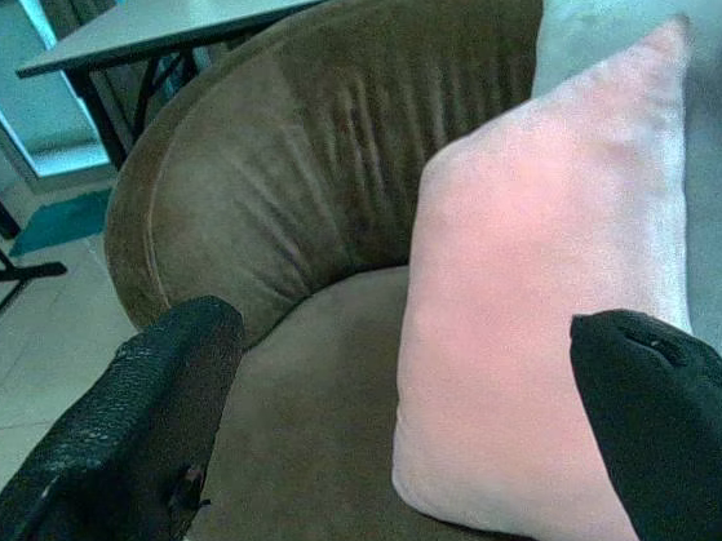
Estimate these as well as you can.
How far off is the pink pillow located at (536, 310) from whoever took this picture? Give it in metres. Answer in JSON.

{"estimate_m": 0.401}

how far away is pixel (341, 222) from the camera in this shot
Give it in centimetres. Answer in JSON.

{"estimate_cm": 77.4}

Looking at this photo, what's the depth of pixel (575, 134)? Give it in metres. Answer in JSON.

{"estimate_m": 0.416}

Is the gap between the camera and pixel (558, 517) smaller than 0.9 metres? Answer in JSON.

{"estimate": true}

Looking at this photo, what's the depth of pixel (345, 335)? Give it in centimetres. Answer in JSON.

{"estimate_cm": 70.3}

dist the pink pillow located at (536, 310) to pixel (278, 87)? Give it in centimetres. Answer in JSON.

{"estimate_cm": 49.2}

